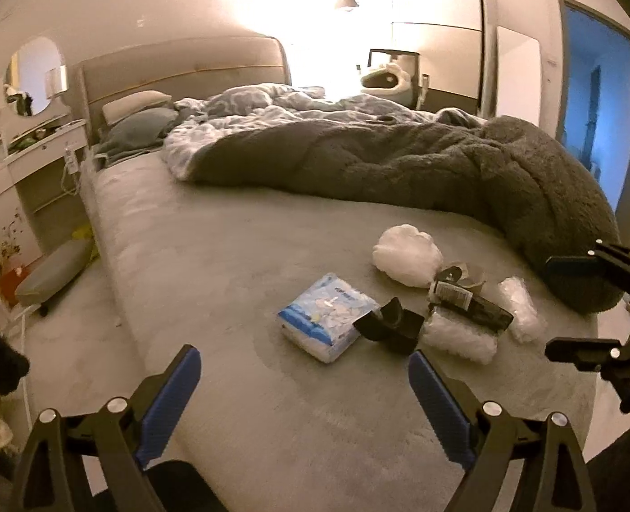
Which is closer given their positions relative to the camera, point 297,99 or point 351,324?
point 351,324

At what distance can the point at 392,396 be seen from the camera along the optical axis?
0.171 m

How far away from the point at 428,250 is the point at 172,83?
1.738 metres

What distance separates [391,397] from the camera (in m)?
0.170

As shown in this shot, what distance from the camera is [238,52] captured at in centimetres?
150.2

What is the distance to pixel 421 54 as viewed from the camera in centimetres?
163.2

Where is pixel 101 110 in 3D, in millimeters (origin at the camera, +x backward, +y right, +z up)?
(-1019, -1149, 831)

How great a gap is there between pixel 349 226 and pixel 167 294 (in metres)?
0.238

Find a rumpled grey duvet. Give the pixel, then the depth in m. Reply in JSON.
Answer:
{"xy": [418, 172], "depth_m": 0.380}

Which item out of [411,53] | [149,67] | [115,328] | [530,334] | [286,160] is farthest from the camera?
[411,53]

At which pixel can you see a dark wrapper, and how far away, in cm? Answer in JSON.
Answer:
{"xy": [469, 300], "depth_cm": 18.1}

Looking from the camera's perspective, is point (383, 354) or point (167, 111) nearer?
point (383, 354)

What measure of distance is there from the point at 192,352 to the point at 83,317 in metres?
1.057

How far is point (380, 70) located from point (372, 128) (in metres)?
1.642

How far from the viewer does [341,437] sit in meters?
0.149

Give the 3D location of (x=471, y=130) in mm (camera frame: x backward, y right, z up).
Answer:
(-496, 347, 280)

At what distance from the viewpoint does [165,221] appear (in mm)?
394

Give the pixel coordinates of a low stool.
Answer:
[55,269]

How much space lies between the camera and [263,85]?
1.384 meters

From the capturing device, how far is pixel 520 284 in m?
0.219

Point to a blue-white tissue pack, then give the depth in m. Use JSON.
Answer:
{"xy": [328, 316], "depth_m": 0.210}

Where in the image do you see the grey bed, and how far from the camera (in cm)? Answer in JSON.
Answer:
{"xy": [224, 262], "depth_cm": 30.2}

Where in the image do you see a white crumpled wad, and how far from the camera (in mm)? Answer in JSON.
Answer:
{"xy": [408, 255], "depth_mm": 257}
